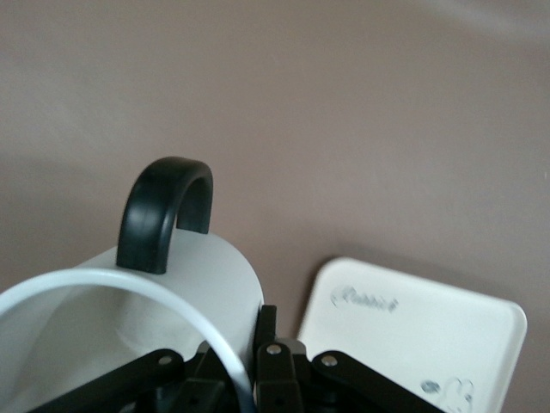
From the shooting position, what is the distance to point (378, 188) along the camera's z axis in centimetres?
41.4

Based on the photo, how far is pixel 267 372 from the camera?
10.1cm

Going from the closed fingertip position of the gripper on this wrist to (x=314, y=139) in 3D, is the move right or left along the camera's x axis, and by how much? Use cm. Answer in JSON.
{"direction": "right", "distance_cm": 5.4}

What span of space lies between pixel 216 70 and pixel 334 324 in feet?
1.09

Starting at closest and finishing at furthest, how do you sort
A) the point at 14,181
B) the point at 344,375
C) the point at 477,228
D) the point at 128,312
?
1. the point at 344,375
2. the point at 128,312
3. the point at 14,181
4. the point at 477,228

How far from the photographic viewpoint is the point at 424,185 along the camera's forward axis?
1.391 ft

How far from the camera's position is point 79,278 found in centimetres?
9.7

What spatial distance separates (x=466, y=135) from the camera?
16.83 inches

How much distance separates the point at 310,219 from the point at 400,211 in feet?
0.38

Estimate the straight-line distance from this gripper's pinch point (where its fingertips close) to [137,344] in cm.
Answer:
6.3

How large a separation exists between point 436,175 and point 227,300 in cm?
38.8

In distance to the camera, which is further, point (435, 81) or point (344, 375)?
point (435, 81)

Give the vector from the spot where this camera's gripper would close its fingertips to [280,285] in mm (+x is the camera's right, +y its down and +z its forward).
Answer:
(14, 29, 239)

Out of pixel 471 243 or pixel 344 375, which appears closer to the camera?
pixel 344 375

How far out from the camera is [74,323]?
138 millimetres

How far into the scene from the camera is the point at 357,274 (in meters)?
0.41

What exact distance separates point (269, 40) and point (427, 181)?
25.9 cm

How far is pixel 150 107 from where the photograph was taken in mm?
364

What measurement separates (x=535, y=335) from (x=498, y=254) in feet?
0.45

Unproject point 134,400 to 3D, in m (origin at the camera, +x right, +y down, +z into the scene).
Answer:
(-0.042, 0.056, 0.097)

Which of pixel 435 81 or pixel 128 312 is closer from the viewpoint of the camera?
pixel 128 312

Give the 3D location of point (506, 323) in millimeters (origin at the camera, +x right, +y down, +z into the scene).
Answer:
(318, 158, 458)

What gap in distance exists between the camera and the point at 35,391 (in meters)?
0.12

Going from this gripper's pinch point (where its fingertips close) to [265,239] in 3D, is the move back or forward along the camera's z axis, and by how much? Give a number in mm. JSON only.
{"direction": "forward", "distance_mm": 232}

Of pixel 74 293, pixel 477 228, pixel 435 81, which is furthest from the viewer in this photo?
pixel 477 228

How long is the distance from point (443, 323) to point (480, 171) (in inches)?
8.18

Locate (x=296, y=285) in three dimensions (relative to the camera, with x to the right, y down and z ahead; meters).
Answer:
(0.023, 0.092, 0.407)
